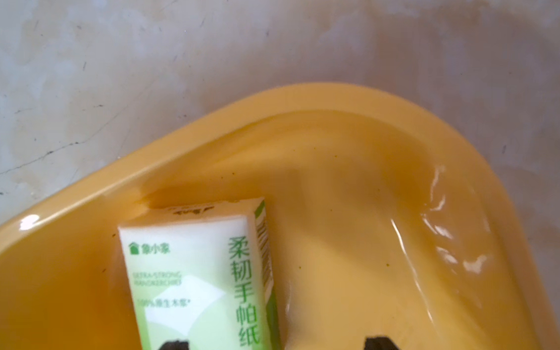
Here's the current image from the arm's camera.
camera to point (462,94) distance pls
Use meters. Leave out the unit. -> 0.136
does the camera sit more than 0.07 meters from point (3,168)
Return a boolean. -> true
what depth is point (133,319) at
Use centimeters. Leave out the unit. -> 15.3
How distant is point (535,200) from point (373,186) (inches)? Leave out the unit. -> 2.6
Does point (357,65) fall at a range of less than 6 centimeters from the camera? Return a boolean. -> false
